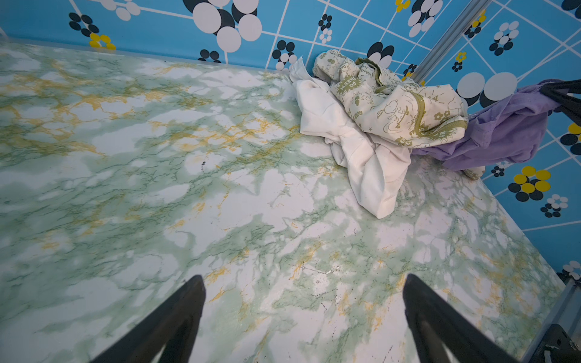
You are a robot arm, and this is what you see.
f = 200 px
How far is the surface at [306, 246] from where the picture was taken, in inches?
12.9 inches, roughly.
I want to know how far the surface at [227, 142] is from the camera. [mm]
Estimated at 374 millimetres.
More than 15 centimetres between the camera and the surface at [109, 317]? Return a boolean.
true
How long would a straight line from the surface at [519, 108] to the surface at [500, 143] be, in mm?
The distance is about 85 millimetres.
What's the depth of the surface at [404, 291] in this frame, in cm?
The camera is 9.4 centimetres from the surface at [404, 291].
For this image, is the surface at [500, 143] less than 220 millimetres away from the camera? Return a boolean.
false
